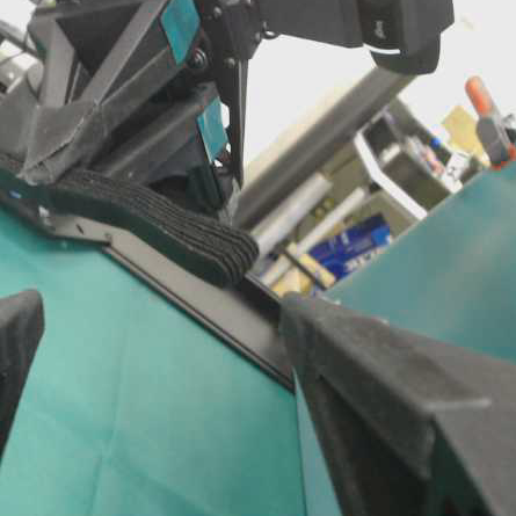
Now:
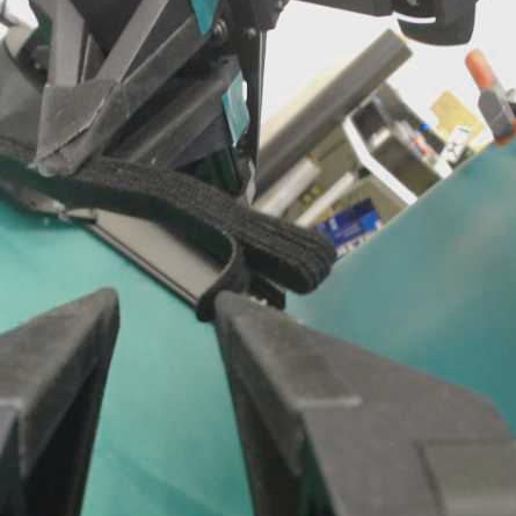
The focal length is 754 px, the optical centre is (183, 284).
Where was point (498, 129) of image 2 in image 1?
[494, 154]
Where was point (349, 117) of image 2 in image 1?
[360, 133]
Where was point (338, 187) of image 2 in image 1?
[349, 201]
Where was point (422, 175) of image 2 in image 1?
[432, 190]
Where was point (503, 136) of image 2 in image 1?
[499, 161]
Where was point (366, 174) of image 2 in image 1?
[377, 189]
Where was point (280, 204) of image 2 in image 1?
[293, 217]
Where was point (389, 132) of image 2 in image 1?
[399, 148]
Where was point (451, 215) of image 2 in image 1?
[450, 237]
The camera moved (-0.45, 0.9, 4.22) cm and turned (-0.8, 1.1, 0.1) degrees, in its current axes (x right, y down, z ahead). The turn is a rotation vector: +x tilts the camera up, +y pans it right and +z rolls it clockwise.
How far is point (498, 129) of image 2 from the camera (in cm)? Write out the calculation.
Same point in image 1: (494, 154)
Lens distortion: small
Corrected for the turn = (494, 154) rotated by (0.8, -1.1, -0.1) degrees = (478, 144)
Disparity in x = 478 - 498 = -20 px
Pixels from centre = 478 - 183 = 295 px
Depth = (focal length * move right - pixels from centre * move ahead) / disparity = (754 * (-0.45) - 295 * 4.22) / (-20) = (-339.3 - 1244.9) / (-20) = -1584.2 / (-20) = 79.2 cm
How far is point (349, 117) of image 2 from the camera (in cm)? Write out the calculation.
Same point in image 1: (360, 133)
Lens distortion: small
Corrected for the turn = (360, 133) rotated by (0.8, -1.1, -0.1) degrees = (345, 122)
Disparity in y = 122 - 117 = 5 px, too small to triangulate
Depth ≈ 257.8 cm
